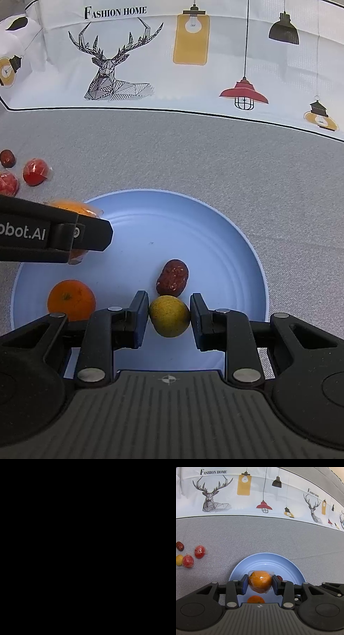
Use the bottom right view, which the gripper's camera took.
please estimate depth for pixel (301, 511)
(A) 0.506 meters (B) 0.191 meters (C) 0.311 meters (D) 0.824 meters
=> A
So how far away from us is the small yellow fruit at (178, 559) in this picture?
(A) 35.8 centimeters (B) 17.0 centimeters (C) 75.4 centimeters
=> B
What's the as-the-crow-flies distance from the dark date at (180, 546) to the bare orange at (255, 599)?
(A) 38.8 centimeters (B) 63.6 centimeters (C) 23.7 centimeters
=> C
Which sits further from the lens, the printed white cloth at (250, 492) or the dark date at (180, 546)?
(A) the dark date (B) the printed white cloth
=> B
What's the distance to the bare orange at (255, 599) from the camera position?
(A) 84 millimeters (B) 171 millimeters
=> B
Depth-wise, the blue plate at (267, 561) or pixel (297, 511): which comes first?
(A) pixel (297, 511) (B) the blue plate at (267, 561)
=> B
